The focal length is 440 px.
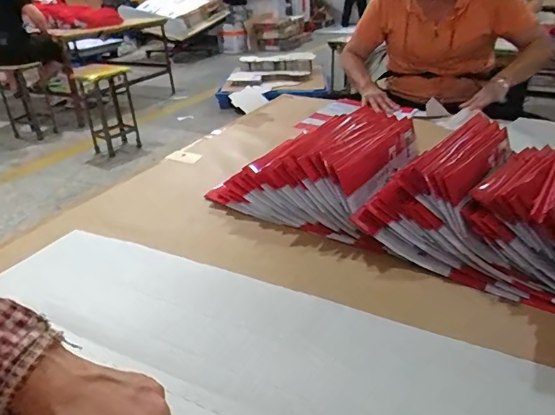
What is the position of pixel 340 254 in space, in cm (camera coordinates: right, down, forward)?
(9.6, 7.1, 66.8)

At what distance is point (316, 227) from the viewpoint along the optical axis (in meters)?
0.71

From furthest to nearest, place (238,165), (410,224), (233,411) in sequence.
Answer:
(238,165), (410,224), (233,411)

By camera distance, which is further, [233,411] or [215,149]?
[215,149]

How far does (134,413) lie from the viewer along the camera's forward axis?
0.28 meters

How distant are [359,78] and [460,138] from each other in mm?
781

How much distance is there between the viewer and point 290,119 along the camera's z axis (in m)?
1.26

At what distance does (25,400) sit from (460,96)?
1.44m

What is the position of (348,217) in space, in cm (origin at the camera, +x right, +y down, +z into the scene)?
(10.9, 1.5, 67.7)

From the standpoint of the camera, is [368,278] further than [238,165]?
No

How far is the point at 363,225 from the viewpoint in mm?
663

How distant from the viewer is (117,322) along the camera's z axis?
2.127 feet

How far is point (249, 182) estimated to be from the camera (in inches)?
30.25

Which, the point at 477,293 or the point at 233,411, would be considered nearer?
the point at 233,411

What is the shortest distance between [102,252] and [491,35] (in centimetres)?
111.6

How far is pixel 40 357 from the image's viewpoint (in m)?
0.27

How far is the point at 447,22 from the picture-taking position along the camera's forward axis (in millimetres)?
1383

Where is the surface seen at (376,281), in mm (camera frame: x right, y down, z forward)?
(140, 104, 619)

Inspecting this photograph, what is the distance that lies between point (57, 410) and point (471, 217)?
0.53 metres

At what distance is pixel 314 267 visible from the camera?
2.196ft

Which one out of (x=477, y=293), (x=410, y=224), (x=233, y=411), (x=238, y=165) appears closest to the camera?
(x=233, y=411)

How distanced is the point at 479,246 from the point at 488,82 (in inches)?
33.60

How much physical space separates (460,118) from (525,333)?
0.71 meters
